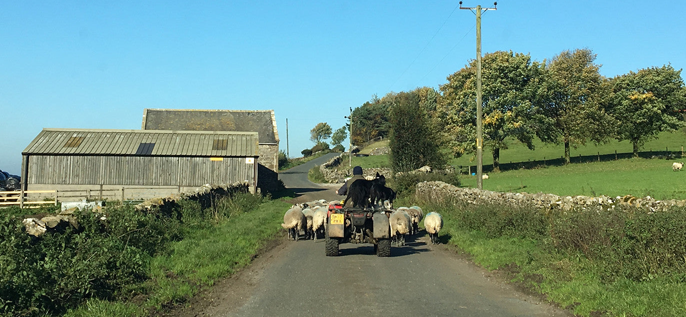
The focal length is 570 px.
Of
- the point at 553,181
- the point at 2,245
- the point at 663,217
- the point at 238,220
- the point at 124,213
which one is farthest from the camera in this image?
the point at 553,181

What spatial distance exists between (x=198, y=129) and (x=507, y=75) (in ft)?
95.2

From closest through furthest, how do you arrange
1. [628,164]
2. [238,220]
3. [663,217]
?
[663,217]
[238,220]
[628,164]

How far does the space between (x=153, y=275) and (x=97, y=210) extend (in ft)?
9.80

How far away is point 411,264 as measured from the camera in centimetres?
1196

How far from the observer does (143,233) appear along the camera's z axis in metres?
12.2

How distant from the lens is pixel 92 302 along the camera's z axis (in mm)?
7812

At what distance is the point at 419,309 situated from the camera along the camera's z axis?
7.91m

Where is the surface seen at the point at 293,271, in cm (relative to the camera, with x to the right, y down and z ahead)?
(-97, 220, 1107)

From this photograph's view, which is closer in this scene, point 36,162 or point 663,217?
point 663,217

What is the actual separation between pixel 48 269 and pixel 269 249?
687 centimetres

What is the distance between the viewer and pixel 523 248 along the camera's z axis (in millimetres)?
12730

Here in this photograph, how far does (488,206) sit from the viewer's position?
1726 cm

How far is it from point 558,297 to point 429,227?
6.78 meters

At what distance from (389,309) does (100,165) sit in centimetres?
3095

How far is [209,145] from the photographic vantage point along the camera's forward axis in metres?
35.8

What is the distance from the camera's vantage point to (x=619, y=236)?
9.71 metres

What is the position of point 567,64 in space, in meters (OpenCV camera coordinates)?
(23.81, -9.98, 60.18)

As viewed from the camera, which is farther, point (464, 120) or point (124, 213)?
point (464, 120)

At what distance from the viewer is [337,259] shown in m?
12.6

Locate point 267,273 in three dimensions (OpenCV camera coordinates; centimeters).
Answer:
(-145, 221, 1089)

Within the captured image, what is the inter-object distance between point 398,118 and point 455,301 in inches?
1261

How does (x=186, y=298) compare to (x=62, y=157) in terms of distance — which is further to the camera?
(x=62, y=157)
